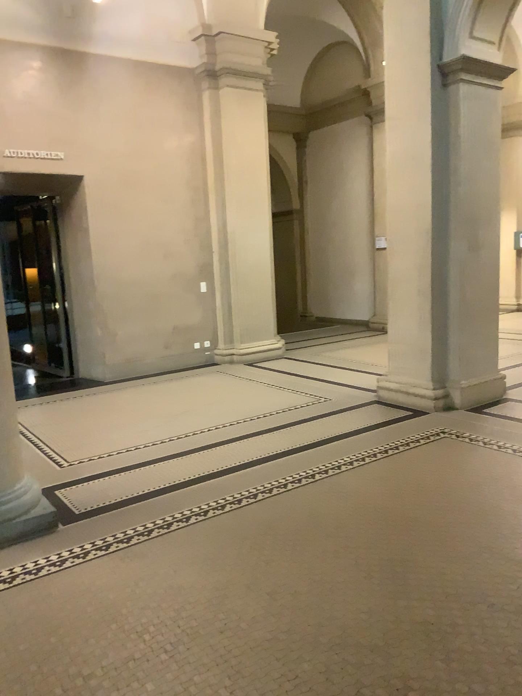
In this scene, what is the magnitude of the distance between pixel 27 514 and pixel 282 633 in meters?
1.78

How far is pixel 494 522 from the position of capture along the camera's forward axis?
322 cm

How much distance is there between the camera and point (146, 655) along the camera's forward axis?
2297 mm

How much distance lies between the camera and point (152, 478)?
4.14m

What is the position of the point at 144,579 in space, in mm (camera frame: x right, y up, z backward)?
(-566, -1167, -2830)

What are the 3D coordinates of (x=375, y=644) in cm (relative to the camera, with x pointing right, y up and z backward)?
(46, -120, -229)

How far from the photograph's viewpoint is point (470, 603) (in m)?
2.50

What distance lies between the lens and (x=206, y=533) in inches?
129

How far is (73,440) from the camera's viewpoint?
15.9ft

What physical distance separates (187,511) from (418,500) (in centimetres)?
143

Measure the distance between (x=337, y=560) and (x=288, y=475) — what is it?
1169mm

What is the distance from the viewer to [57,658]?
7.59 feet

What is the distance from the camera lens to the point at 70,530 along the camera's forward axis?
11.2ft

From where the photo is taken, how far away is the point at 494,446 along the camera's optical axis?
14.3 ft

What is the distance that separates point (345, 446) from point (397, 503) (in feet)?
3.44

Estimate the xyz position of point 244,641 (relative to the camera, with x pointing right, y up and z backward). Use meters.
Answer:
(-0.06, -1.22, -2.34)
